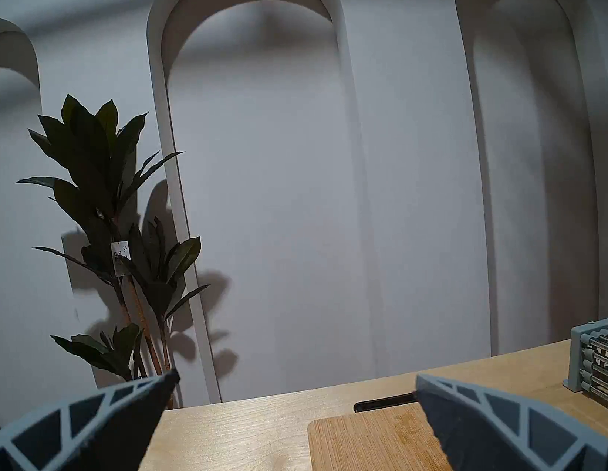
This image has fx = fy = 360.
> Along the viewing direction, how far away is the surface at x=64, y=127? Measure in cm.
106.8 cm, roughly.
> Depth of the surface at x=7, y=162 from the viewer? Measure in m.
1.558 m or so.
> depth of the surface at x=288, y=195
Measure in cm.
Somewhere near 166.8 cm.
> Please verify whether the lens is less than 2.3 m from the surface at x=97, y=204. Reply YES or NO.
YES
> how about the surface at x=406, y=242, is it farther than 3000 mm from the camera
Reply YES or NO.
NO
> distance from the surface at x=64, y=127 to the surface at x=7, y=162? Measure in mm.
Roughly 826 mm.
